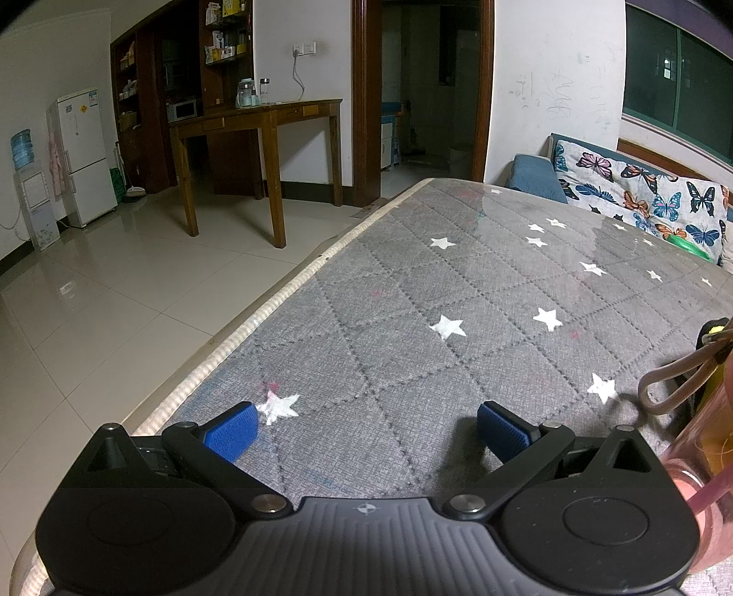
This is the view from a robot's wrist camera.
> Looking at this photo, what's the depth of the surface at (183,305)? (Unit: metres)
1.336
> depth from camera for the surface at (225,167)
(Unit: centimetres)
233.3
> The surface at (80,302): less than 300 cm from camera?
Yes
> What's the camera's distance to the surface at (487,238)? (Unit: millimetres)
310
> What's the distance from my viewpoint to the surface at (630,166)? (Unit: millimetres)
1191
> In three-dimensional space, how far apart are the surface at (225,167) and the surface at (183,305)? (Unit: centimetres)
158.5
